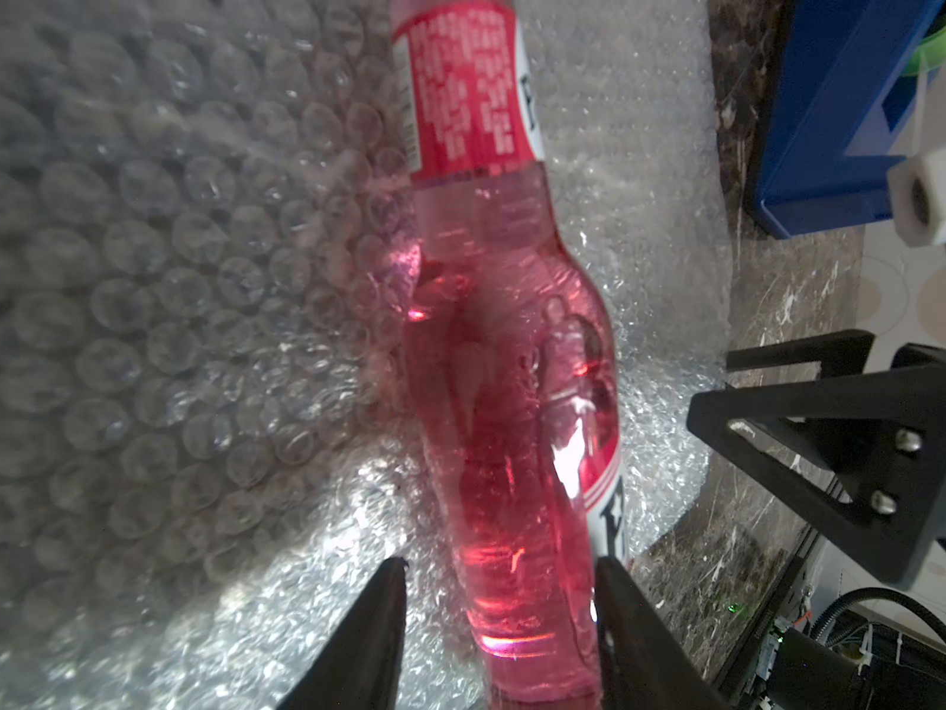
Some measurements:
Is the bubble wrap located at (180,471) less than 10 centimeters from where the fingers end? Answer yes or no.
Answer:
yes
